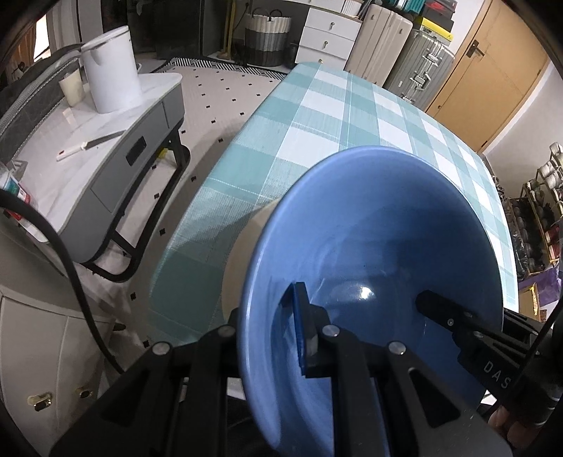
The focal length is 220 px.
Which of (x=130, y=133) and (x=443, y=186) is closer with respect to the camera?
(x=443, y=186)

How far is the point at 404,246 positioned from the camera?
0.477 feet

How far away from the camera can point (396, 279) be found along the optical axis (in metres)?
0.150

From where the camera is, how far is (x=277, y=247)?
0.267 feet

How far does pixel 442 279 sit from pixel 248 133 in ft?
0.890

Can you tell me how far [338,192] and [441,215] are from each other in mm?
81

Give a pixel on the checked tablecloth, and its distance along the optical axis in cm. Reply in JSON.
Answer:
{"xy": [337, 116], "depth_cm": 32.3}

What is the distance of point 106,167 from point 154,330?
382mm

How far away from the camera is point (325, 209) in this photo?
113 mm

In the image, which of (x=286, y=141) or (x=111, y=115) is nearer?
(x=286, y=141)

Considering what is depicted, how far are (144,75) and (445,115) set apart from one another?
238.0 cm

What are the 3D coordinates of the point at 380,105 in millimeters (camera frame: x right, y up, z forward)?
(228, 289, 389)

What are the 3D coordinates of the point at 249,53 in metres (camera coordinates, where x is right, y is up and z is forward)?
(-0.224, 1.331, 1.181)

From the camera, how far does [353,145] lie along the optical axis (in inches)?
11.61

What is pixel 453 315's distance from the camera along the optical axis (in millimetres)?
102

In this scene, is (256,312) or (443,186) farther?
(443,186)

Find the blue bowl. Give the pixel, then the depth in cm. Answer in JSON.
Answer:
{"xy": [369, 246], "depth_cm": 14.8}

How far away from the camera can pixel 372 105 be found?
1.244ft

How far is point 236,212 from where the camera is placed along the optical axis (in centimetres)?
21.2
